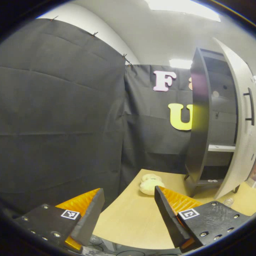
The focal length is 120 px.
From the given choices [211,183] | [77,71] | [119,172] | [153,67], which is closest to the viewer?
[211,183]

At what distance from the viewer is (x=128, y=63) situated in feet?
5.931

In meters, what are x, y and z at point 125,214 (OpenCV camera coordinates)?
(-0.011, 0.455, 0.384)

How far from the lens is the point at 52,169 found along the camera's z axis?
0.589 metres

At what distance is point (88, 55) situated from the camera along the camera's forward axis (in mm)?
892

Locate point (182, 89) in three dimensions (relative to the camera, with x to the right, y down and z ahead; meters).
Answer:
(0.756, -0.604, 1.374)

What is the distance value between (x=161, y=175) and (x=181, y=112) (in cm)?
88.4

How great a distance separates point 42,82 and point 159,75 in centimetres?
152.7

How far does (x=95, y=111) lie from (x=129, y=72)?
104.4 centimetres

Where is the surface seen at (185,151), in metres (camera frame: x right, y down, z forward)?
(0.632, 0.294, 1.113)

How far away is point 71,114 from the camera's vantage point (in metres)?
0.767

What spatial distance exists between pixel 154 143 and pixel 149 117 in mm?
336

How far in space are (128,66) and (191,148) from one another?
1.651 m

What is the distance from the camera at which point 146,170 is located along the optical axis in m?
1.033

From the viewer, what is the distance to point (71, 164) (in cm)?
72.8

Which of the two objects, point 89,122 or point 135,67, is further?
point 135,67

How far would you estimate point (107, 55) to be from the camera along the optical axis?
1173mm

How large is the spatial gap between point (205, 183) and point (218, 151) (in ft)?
0.720

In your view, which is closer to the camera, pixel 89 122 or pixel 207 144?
pixel 207 144

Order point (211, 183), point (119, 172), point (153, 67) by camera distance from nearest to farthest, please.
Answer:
point (211, 183) < point (119, 172) < point (153, 67)

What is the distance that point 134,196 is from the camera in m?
0.562

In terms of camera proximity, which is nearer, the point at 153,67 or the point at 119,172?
the point at 119,172

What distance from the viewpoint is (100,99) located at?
3.484ft
